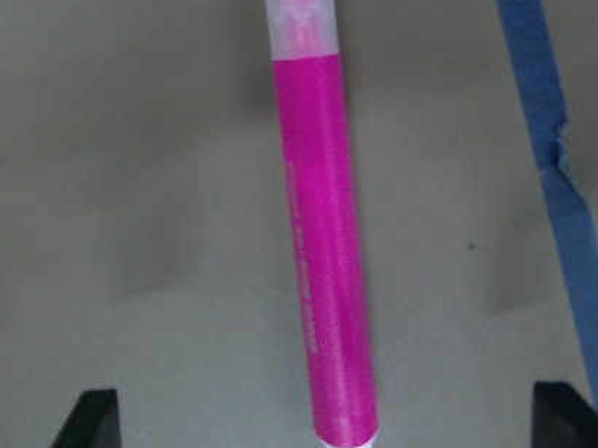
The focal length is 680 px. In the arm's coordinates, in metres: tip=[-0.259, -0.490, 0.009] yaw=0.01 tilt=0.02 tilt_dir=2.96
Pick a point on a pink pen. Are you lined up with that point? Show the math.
Pink pen: pixel (321, 245)
Going straight down, the gripper lands at: (320, 398)
Error right in the picture ≈ 0.000 m
Error up in the picture ≈ 0.037 m
Picture right, in the arm's axes = (cos(yaw), sin(yaw)) = (cos(0.01), sin(0.01)) = (1.000, 0.010)
Picture up, in the arm's axes = (-sin(yaw), cos(yaw)) = (-0.010, 1.000)
Move = error right × picture right + error up × picture up = 0.000 × (1.000, 0.010) + 0.037 × (-0.010, 1.000) = (0.000, 0.037) m
Goal = tip + move = (-0.259, -0.490) + (0.000, 0.037) = (-0.259, -0.453) m
Length of the move = √(0.000² + 0.037²) = 0.037 m
Lined up (within 0.02 m)? 0.037 ≥ 0.02, so no
